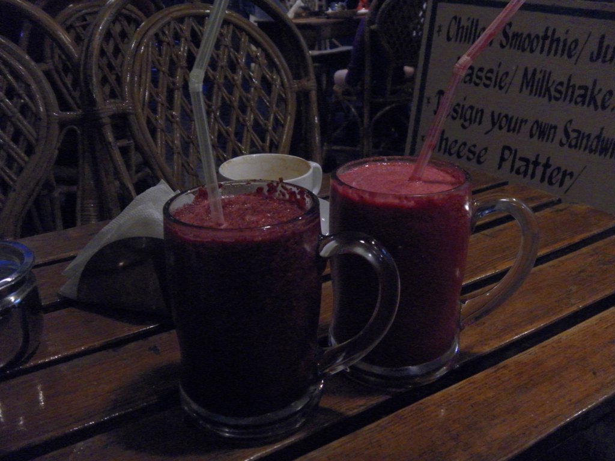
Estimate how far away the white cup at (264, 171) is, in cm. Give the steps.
Edges: (219, 166), (322, 182)
Real size ≈ 10.2 cm
Size in the image = sqrt((322 - 219)^2 + (182 - 166)^2) = 104 px
Focal length ≈ 620 px
Depth = focal length * real size / size in the image = 620 * 10.2 / 104 = 60.8 cm
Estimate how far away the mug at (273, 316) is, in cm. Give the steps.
Edges: (271, 180), (271, 438)
Real size ≈ 14.5 cm
Size in the image = 438 - 180 = 258 px
Depth = focal length * real size / size in the image = 620 * 14.5 / 258 = 34.8 cm
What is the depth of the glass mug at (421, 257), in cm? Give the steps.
Edges: (410, 156), (410, 386)
Real size ≈ 14.6 cm
Size in the image = 386 - 156 = 230 px
Depth = focal length * real size / size in the image = 620 * 14.6 / 230 = 39.4 cm
